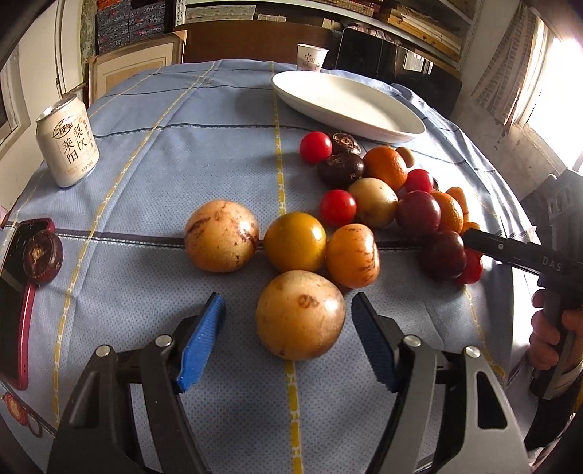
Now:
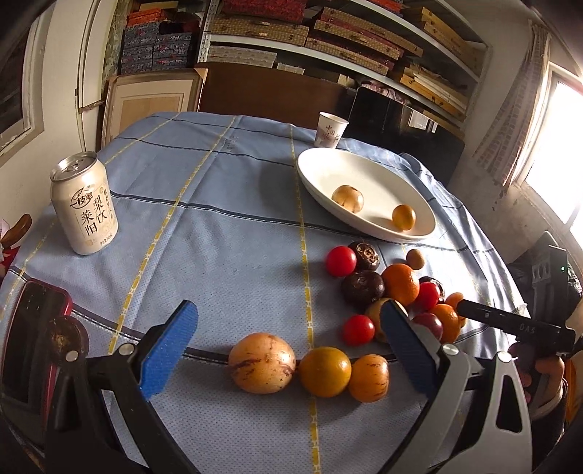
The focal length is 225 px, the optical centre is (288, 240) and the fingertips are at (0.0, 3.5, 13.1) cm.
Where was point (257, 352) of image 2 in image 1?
[208, 211]
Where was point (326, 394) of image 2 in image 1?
[295, 265]
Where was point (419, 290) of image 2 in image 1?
[408, 175]
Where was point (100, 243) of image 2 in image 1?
[81, 170]
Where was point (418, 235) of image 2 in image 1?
[405, 132]
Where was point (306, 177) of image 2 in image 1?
[281, 88]
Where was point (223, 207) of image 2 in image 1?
[199, 122]
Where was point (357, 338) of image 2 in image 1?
[336, 214]
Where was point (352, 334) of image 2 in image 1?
[330, 209]
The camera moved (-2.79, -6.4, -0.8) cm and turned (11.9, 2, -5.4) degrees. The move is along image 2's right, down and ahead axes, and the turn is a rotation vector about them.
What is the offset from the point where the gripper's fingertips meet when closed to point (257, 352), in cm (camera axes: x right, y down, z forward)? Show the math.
In image 1: (208, 211)
Lens distortion: too large to triangulate
Depth by eye ≈ 12.4 cm
Right of the camera ≈ -1.8 cm
Down from the camera ≈ 6.8 cm
From the fingertips = (right, down, depth) − fingertips = (-1.8, 6.8, 12.4) − (0.0, 3.5, 13.1) = (-1.8, 3.3, -0.7) cm
Between the fingers? no
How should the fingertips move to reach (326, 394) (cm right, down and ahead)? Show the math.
In image 1: (295, 265)
Lens distortion: too large to triangulate
Depth by eye ≈ 12.2 cm
Right of the camera ≈ 2.6 cm
Down from the camera ≈ 10.2 cm
From the fingertips = (right, down, depth) − fingertips = (2.6, 10.2, 12.2) − (0.0, 3.5, 13.1) = (2.6, 6.7, -0.9) cm
Between the fingers? no
